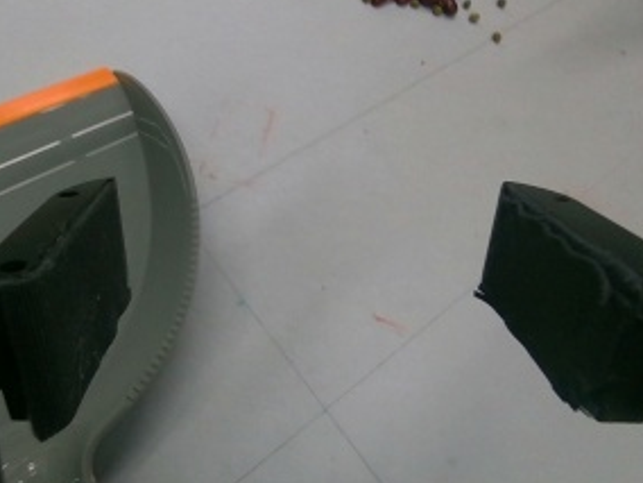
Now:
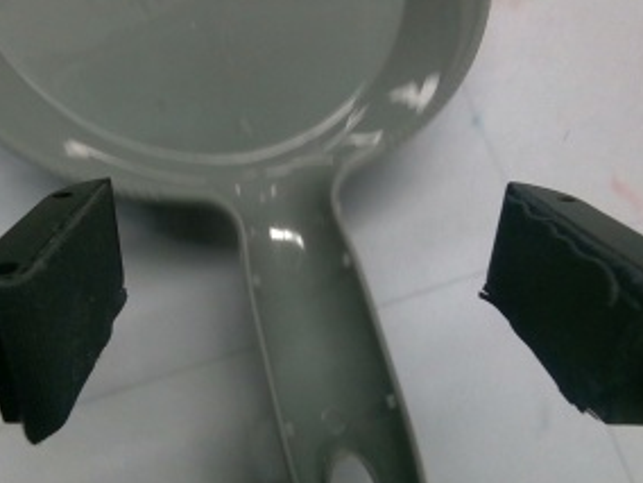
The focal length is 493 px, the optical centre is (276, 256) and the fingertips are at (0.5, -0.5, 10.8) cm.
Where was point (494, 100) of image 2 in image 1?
[253, 277]
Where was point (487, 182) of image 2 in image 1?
[267, 357]
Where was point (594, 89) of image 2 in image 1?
[335, 239]
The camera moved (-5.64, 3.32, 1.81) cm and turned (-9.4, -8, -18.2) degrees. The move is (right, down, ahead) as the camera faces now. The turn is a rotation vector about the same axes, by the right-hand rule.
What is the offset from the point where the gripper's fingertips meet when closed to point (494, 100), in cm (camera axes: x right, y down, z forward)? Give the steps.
Match in image 1: (253, 277)
Lens distortion: small
With the camera's turn undone = (253, 277) rotated by (9.4, 8, 18.2) degrees = (328, 200)
Disparity in x = 328 - 494 = -166 px
Pixels from centre = 328 - 276 = 52 px
Depth = (focal length * move right - pixels from centre * move ahead) / disparity = (493 * (-5.64) - 52 * 1.81) / (-166) = (-2780.52 - 94.12) / (-166) = -2874.64 / (-166) = 17.3 cm
Right of the camera = (x - centre x) * depth / focal length = (494 - 276) * 17.3 / 493 = 7.6 cm
Down from the camera = (y - centre y) * depth / focal length = (100 - 256) * 17.3 / 493 = -5.5 cm
From the fingertips = (right, down, depth) - fingertips = (7.6, -5.5, 17.3) - (0.5, -0.5, 10.8) = (7.1, -5.0, 6.5) cm
Between the fingers? no
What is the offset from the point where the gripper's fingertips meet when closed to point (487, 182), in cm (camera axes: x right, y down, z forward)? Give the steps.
Match in image 1: (267, 357)
Lens distortion: small
With the camera's turn undone = (267, 357) rotated by (9.4, 8, 18.2) degrees = (317, 279)
Disparity in x = 317 - 487 = -170 px
Pixels from centre = 317 - 276 = 41 px
Depth = (focal length * move right - pixels from centre * move ahead) / disparity = (493 * (-5.64) - 41 * 1.81) / (-170) = (-2780.52 - 74.21) / (-170) = -2854.73 / (-170) = 16.8 cm
Right of the camera = (x - centre x) * depth / focal length = (487 - 276) * 16.8 / 493 = 7.2 cm
Down from the camera = (y - centre y) * depth / focal length = (182 - 256) * 16.8 / 493 = -2.5 cm
From the fingertips = (right, down, depth) - fingertips = (7.2, -2.5, 16.8) - (0.5, -0.5, 10.8) = (6.7, -2.0, 6.0) cm
Between the fingers? no
